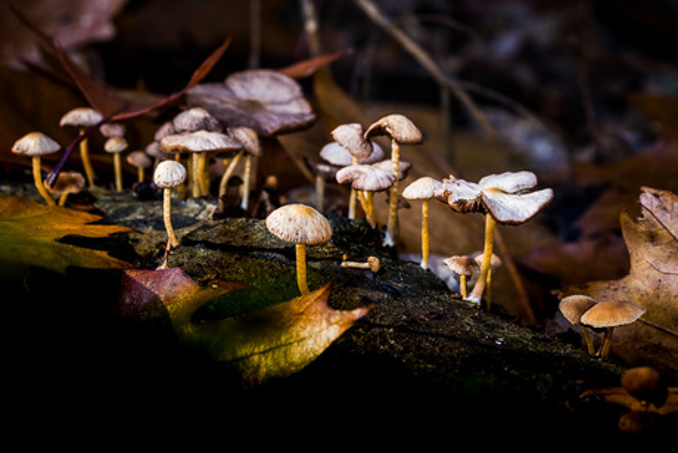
**Quick check: how far is the small mushroom @ x=397, y=139 from the mushroom cluster @ x=599, y=317?
(A) 7.8 cm
(B) 18.5 cm
(C) 12.0 cm
(D) 5.1 cm**
A

**How wide does the small mushroom @ x=397, y=139 measure?**
1.7 cm

**How wide is the mushroom stem @ x=394, y=196 from the gripper's point of view?**
0.3 cm

**What is the distance between the domed mushroom cap @ x=199, y=142 and the mushroom stem @ x=394, y=196, measured point to point?
(A) 15.1 cm
(B) 6.9 cm**
B

**What is the true length of the mushroom stem @ x=394, y=196, not its size in pixels?
(A) 2.1 cm
(B) 3.7 cm**
B

**Roughly how long would you say the domed mushroom cap @ x=199, y=142 is?**
2.6 cm

**How long would the small mushroom @ x=397, y=139 be if I held it up to a ruler?
(A) 1.1 cm
(B) 4.0 cm
(C) 2.1 cm**
B

